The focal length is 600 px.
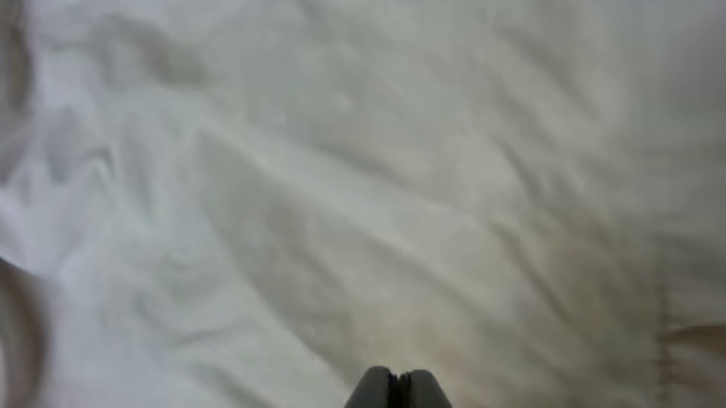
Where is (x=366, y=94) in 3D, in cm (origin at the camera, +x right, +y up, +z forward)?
(0.2, 3.8, 20.5)

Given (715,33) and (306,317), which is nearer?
(715,33)

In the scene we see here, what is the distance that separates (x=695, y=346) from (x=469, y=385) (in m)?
0.071

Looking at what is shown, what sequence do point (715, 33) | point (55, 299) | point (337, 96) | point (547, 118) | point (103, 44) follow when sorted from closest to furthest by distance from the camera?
point (715, 33) → point (547, 118) → point (337, 96) → point (103, 44) → point (55, 299)

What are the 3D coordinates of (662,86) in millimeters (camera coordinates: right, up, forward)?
(84, 33, 160)

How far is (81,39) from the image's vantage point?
27.2 cm

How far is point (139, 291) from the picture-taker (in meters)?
0.258

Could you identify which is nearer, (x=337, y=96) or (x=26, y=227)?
(x=337, y=96)

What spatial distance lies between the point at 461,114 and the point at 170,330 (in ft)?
0.492

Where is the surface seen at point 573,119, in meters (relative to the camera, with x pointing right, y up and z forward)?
(0.063, 0.025, 0.172)

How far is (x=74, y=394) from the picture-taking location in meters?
0.285

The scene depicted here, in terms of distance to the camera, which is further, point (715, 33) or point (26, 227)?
point (26, 227)

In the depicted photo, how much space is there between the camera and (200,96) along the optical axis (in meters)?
0.237

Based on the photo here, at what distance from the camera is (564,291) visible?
0.179m

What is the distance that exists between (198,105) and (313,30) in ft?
0.191

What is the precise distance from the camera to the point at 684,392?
0.166 metres

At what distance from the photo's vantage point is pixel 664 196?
16.3 centimetres

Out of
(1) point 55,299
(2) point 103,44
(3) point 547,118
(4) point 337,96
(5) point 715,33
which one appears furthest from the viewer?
(1) point 55,299

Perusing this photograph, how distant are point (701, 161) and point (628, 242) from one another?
0.030m

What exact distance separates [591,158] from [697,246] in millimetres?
38

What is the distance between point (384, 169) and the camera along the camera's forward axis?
0.204 metres

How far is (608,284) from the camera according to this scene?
173 mm

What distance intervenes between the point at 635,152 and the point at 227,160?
146 millimetres
